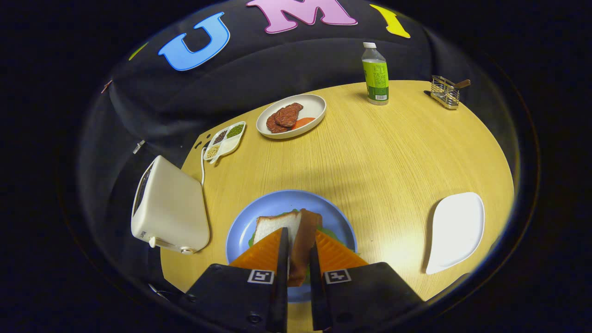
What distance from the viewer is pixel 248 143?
41.0 cm

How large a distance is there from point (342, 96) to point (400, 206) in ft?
1.309

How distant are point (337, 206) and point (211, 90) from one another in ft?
2.167

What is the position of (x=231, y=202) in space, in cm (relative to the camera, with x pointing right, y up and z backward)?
(-14.9, -7.5, -30.3)

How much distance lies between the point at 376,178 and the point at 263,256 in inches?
8.53

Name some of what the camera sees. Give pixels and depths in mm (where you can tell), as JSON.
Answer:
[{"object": "blue plate", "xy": [240, 231], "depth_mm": 226}, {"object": "table", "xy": [393, 157], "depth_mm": 242}, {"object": "bottle", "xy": [374, 74], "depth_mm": 252}, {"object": "wire rack", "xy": [444, 91]}, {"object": "small divided dish", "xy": [225, 140], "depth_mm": 441}, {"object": "toaster", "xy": [168, 208]}]

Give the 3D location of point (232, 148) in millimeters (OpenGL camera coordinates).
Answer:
(-191, 79, -397)

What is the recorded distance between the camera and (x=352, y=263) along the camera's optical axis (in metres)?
0.081

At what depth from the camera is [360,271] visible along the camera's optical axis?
0.064 metres

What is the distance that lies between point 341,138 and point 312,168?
10.0 centimetres

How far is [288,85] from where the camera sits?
0.492m

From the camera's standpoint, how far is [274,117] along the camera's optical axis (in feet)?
1.322

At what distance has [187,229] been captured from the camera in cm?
20.1

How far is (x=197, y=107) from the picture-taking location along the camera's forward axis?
0.519m

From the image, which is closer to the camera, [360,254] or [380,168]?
[360,254]

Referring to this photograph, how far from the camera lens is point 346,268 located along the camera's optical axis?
76 millimetres

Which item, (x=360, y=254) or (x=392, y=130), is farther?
(x=392, y=130)

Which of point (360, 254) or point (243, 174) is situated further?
point (243, 174)
